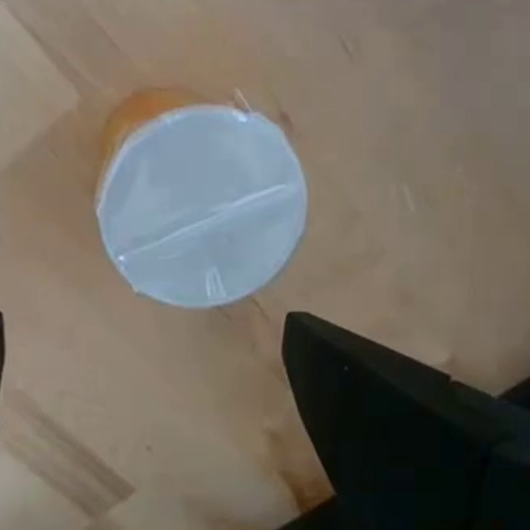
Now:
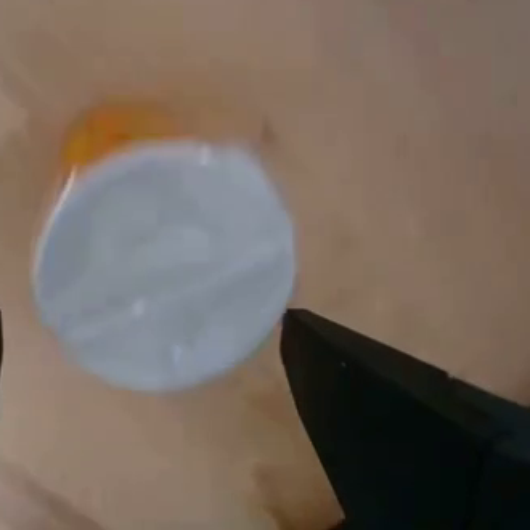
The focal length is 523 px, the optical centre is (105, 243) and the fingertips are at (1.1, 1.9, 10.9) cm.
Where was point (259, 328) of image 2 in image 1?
[272, 263]
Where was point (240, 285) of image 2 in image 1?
[262, 218]
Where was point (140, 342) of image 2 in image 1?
[182, 263]
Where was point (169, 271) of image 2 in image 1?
[207, 205]
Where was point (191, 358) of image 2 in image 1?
[220, 283]
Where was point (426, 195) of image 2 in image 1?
[424, 176]
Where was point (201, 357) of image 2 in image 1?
[227, 283]
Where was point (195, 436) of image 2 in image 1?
[211, 394]
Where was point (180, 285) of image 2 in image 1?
[215, 216]
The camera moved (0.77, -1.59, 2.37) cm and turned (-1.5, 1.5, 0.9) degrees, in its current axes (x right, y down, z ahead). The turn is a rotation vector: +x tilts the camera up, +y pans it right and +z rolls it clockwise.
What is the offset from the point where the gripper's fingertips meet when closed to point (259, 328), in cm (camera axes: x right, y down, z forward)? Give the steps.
Same point in image 1: (272, 263)
Lens distortion: small
Without the rotation = (272, 263) rotated by (1.5, -1.5, -0.9) degrees = (257, 247)
Disparity in y = 247 - 328 = -81 px
Pixels from centre = 247 - 243 = 4 px
Depth = (focal length * move down - pixels from centre * move ahead) / disparity = (523 * (-1.59) - 4 * 2.37) / (-81) = (-831.57 - 9.48) / (-81) = -841.05 / (-81) = 10.4 cm
Right of the camera = (x - centre x) * depth / focal length = (259 - 105) * 10.4 / 523 = 3.1 cm
Down from the camera = (y - centre y) * depth / focal length = (328 - 243) * 10.4 / 523 = 1.7 cm
Offset = (right, down, depth) - fingertips = (3.1, 1.7, 10.4) - (1.1, 1.9, 10.9) = (2.0, -0.2, -0.5) cm
Between the fingers? maybe
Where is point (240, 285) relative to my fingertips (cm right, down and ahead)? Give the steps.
Same point in image 1: (262, 218)
Lens distortion: small
Without the rotation = (262, 218) rotated by (1.5, -1.5, -0.9) degrees = (247, 202)
Disparity in y = 202 - 285 = -83 px
Pixels from centre = 202 - 243 = -41 px
Depth = (focal length * move down - pixels from centre * move ahead) / disparity = (523 * (-1.59) - (-41) * 2.37) / (-83) = (-831.57 - (-97.17)) / (-83) = -734.4 / (-83) = 8.8 cm
Right of the camera = (x - centre x) * depth / focal length = (240 - 105) * 8.8 / 523 = 2.3 cm
Down from the camera = (y - centre y) * depth / focal length = (285 - 243) * 8.8 / 523 = 0.7 cm
Offset = (right, down, depth) - fingertips = (2.3, 0.7, 8.8) - (1.1, 1.9, 10.9) = (1.2, -1.2, -2.1) cm
Between the fingers? no
